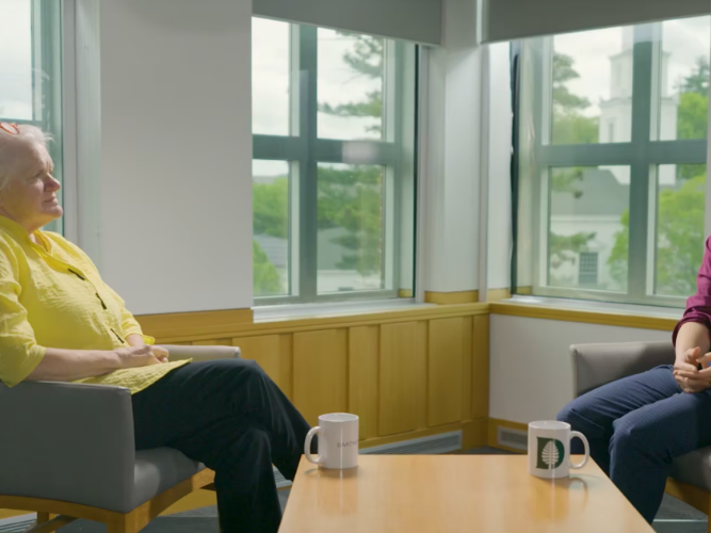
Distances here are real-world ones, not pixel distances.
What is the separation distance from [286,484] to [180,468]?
4.34 feet

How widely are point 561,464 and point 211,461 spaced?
84 cm

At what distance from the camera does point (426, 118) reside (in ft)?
12.8

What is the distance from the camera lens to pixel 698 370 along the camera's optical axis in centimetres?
226

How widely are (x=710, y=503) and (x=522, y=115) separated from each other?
2.37m

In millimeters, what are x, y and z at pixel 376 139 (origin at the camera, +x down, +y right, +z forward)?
(-565, 95, 3824)

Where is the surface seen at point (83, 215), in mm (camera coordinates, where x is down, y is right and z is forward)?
(-170, -909, 2934)

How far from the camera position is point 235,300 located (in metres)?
3.15

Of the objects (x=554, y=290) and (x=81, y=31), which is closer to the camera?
(x=81, y=31)

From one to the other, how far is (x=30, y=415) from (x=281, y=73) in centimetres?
197

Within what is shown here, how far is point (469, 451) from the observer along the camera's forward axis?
154 inches

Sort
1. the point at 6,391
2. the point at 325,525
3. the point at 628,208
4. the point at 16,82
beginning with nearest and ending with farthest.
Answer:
1. the point at 325,525
2. the point at 6,391
3. the point at 16,82
4. the point at 628,208

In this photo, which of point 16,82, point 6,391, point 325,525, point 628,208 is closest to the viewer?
point 325,525

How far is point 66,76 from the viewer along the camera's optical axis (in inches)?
114

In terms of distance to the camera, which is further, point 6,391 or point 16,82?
point 16,82

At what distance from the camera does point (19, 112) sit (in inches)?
112

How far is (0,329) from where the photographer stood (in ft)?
6.30

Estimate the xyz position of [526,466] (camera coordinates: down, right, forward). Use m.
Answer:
(0.44, 0.37, 1.87)

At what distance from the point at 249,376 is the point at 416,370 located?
1673mm

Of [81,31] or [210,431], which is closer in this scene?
[210,431]

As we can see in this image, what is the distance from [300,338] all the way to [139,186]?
0.86 meters

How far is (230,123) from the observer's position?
10.2 feet

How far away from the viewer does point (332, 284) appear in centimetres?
374
